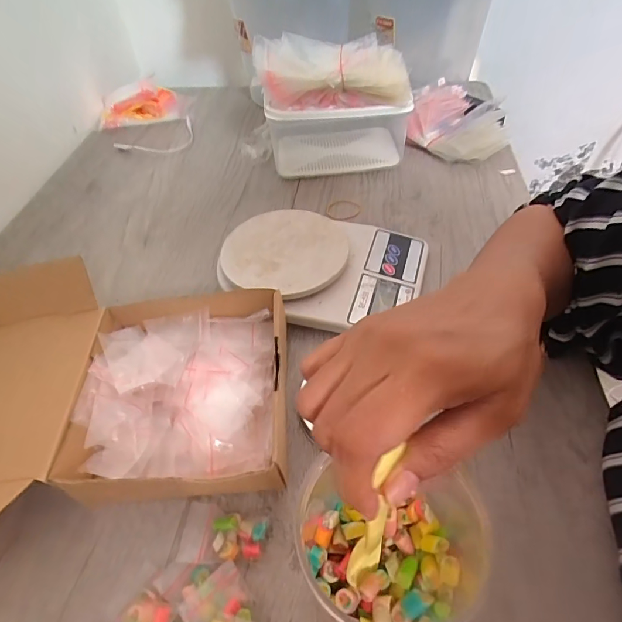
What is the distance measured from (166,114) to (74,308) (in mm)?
475

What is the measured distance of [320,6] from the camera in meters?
0.656

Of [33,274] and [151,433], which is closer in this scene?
[151,433]

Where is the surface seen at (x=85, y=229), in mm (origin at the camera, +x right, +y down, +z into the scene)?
(-288, -104, 542)

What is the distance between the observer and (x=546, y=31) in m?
0.770

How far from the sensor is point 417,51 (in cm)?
69.0

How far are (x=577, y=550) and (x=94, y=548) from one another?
1.096 feet

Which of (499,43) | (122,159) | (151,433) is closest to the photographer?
(151,433)

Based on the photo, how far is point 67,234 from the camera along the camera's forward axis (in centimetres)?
53.4

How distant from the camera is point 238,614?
256 millimetres

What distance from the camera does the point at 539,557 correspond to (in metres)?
0.283

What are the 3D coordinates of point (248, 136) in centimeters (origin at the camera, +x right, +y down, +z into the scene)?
(-9.5, -26.4, 64.2)

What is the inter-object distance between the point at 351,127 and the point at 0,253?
1.639 ft

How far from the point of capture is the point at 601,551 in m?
0.280

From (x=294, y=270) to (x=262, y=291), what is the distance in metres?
0.055

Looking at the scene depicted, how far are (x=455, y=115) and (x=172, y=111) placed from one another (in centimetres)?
46.0

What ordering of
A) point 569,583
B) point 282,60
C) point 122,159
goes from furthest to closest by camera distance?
point 122,159
point 282,60
point 569,583

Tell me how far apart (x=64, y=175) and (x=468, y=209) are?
58.8 cm

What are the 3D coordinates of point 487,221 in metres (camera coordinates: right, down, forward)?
(0.213, -0.108, 0.511)

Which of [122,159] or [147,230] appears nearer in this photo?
[147,230]

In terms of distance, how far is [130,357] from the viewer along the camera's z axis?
14.14 inches

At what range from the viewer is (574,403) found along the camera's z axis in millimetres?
354

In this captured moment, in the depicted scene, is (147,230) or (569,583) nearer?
(569,583)
